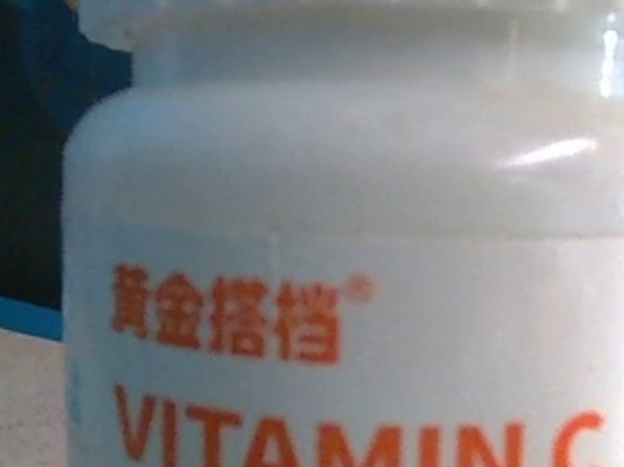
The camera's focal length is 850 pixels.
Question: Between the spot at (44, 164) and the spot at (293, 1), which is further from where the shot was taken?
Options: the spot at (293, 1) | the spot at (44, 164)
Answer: the spot at (44, 164)

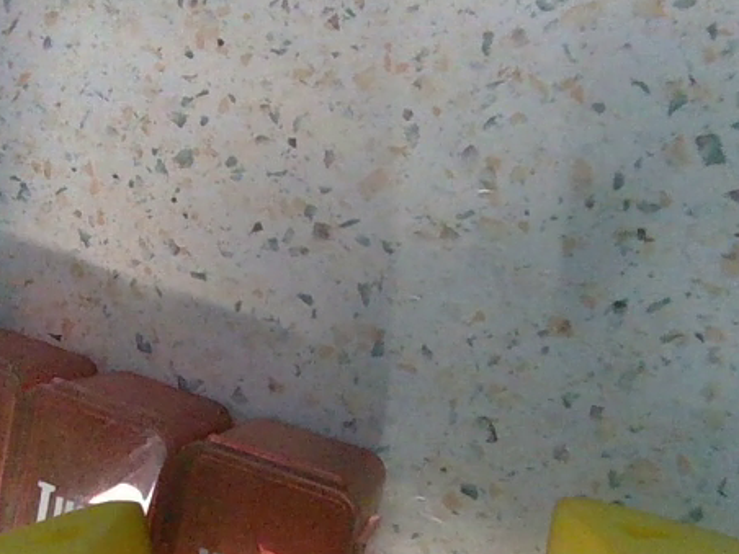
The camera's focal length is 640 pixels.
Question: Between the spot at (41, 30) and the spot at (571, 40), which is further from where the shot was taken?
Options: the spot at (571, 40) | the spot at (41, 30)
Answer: the spot at (41, 30)

